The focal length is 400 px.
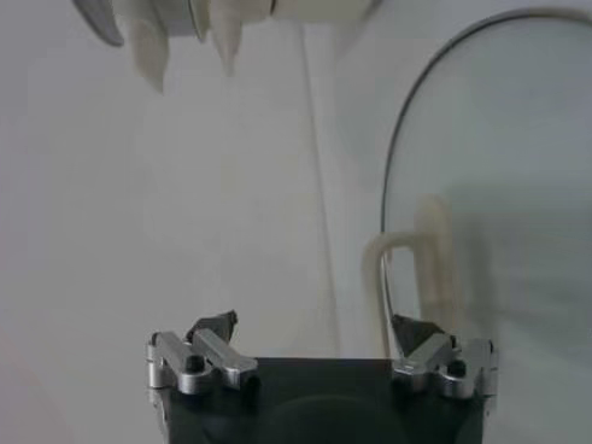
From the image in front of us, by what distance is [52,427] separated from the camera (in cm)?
53.3

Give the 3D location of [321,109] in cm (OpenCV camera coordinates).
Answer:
(3.4, -14.9, 52.8)

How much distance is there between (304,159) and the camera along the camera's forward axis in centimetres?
56.8

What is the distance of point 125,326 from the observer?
1.783 feet

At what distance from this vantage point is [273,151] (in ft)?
1.85

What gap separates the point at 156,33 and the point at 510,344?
0.28 m

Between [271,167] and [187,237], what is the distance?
153mm

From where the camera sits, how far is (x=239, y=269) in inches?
21.98

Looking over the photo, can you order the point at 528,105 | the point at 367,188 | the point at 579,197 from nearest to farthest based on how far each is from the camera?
the point at 579,197
the point at 528,105
the point at 367,188

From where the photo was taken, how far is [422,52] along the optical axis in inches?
10.78

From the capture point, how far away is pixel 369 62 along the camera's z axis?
363mm

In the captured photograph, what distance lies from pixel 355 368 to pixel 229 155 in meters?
0.44

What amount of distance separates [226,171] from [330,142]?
0.507ft

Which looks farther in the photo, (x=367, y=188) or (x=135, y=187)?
(x=135, y=187)

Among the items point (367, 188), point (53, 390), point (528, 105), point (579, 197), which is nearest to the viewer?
point (579, 197)

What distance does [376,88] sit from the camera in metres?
0.36

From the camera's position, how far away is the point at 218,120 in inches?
22.01

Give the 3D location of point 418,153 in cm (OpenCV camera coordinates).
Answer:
(9.2, -5.1, 29.8)

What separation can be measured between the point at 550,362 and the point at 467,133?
13.4cm

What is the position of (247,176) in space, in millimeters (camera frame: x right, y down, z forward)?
(-68, -63, 561)

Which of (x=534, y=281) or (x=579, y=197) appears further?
(x=534, y=281)

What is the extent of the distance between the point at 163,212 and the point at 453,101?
0.42 meters

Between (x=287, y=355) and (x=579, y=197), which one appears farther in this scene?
(x=287, y=355)
